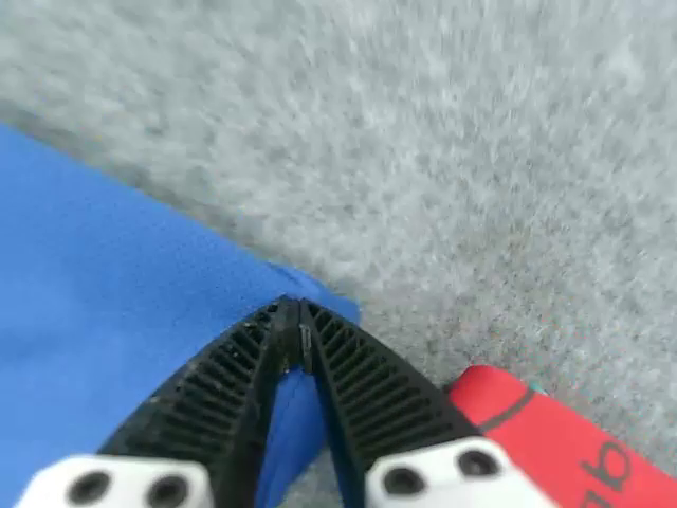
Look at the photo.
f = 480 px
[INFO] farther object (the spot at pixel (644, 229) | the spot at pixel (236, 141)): spot at pixel (644, 229)
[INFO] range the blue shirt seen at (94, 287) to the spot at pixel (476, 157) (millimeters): 119
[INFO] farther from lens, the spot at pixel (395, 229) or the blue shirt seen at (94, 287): spot at pixel (395, 229)
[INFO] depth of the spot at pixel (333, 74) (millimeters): 139
